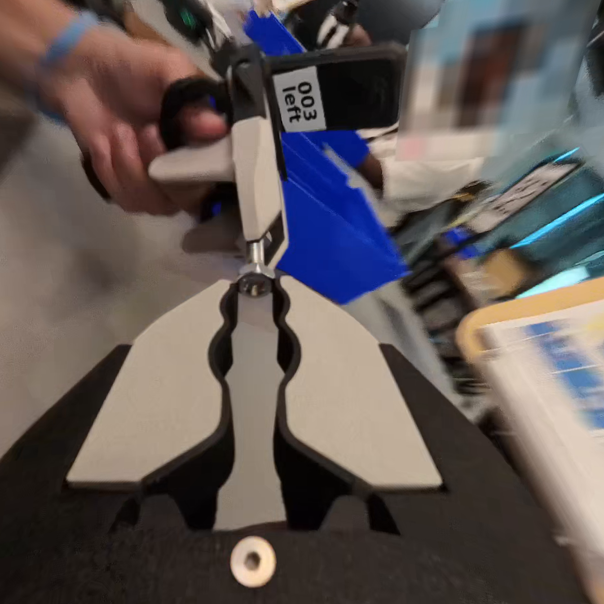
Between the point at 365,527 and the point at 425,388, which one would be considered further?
the point at 425,388

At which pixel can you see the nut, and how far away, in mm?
(254, 285), 139 mm

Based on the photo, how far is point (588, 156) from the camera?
5.478 metres

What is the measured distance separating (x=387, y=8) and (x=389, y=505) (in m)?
4.377

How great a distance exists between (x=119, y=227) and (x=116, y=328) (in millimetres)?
105

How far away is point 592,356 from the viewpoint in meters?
0.424

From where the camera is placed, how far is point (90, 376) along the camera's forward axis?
78 millimetres

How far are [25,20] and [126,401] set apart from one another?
28.1 cm

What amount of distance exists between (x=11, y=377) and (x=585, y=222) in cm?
681.8

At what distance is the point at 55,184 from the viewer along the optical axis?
26.1 centimetres

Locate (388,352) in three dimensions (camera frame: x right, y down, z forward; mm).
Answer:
(21, 13, 96)

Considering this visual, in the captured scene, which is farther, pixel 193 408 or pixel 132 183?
pixel 132 183

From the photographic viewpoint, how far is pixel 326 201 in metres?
0.636

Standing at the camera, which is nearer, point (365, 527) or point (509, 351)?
point (365, 527)

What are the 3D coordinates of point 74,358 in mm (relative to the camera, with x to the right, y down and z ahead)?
(-134, 33, 196)

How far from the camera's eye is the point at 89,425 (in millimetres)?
67

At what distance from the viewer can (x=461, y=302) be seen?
287.9 centimetres

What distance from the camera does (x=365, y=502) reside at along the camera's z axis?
0.063m
